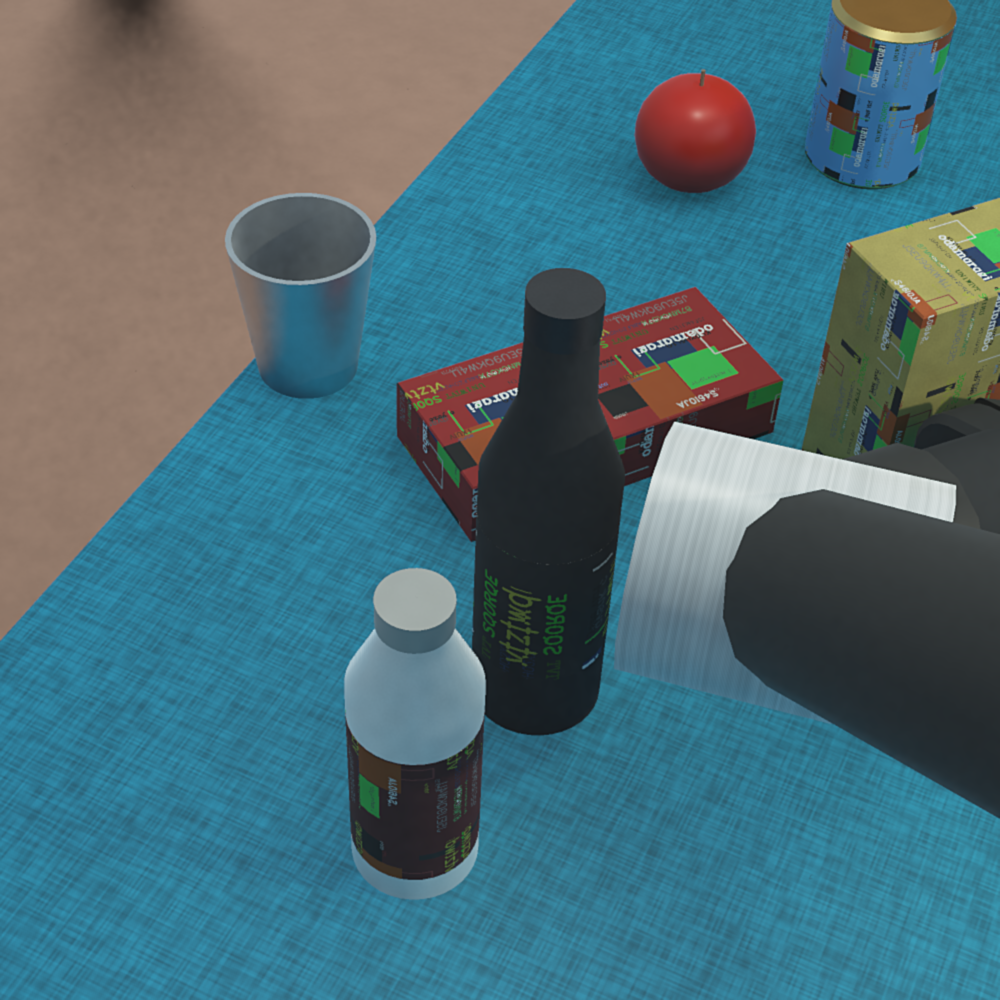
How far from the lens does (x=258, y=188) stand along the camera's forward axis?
2603 millimetres

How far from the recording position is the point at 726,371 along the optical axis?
0.91 meters

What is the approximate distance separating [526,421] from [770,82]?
23.02 inches

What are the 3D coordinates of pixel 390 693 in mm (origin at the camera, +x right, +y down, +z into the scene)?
(-40, 71, 644)

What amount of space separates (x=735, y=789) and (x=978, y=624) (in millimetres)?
318

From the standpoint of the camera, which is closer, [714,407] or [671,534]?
[671,534]

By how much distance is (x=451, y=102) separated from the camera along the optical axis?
2781 millimetres

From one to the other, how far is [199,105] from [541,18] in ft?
2.03

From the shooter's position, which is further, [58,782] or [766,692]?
[58,782]

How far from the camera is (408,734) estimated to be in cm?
64.9

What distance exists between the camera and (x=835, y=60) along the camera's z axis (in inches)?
41.24

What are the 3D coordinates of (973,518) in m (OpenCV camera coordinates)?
(0.185, 0.007, 0.684)

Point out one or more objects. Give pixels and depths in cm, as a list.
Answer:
- bottle (548, 519): 69.1 cm
- can (878, 89): 104.0 cm

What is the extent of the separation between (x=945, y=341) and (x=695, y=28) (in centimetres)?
52.0

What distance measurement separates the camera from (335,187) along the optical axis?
261.1 cm

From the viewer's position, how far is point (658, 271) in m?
1.03

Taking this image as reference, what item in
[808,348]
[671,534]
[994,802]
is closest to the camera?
[994,802]

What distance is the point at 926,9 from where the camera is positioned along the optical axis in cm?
103.6
